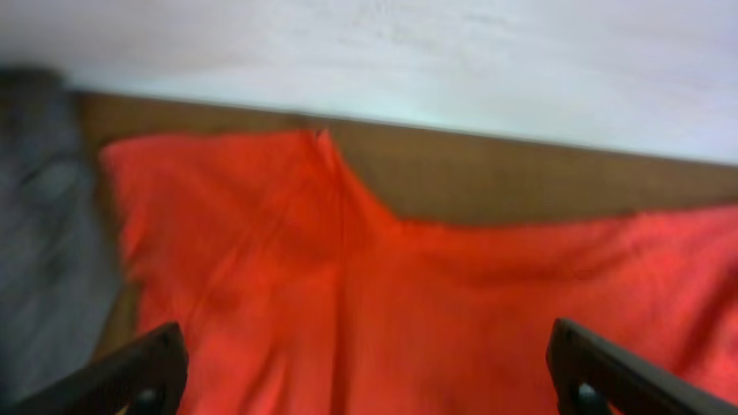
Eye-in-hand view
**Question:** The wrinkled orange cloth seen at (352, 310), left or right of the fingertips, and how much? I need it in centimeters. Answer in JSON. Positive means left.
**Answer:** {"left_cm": 1.4}

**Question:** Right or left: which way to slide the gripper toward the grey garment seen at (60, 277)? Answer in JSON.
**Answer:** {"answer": "left"}

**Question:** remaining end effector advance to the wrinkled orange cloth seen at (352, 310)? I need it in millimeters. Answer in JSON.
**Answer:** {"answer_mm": 167}

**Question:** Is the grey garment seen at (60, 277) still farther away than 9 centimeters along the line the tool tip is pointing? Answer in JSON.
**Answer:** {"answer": true}

